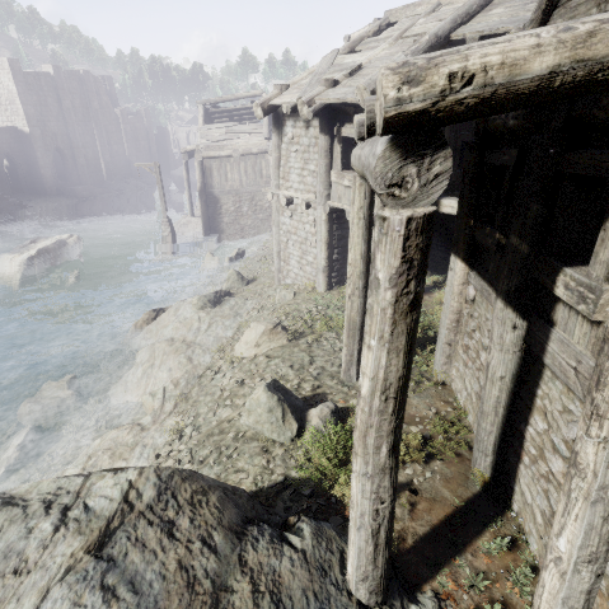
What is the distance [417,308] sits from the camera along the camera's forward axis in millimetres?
2996

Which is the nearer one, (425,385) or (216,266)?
(425,385)

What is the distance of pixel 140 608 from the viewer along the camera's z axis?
3386mm

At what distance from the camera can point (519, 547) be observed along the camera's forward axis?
16.2 feet

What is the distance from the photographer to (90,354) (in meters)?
14.5

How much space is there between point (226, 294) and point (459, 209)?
36.9 feet

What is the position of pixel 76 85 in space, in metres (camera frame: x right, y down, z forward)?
(-25.49, -24.84, 47.84)

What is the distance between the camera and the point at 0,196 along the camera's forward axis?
3797cm

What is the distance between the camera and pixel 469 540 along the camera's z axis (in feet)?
16.6

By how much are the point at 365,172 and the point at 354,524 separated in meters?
3.30

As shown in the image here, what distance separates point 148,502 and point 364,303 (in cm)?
502

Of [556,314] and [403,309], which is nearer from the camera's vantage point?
[403,309]

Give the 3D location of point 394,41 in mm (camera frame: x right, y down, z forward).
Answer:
(2755, -7936, 11893)

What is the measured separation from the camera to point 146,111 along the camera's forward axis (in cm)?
5897

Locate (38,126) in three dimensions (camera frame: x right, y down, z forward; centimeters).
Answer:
(-2686, -1824, 4355)

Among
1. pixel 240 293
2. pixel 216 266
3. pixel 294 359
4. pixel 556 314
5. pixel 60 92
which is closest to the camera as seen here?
pixel 556 314

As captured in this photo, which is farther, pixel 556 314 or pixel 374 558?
pixel 556 314

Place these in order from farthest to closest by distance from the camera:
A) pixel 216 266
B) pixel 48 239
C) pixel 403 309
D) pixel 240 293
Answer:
pixel 48 239 > pixel 216 266 > pixel 240 293 > pixel 403 309

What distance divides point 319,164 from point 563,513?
10.8 meters

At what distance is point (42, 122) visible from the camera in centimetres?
4433

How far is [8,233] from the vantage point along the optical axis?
33.6 m

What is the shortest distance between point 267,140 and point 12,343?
1858cm

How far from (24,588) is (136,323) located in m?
11.9
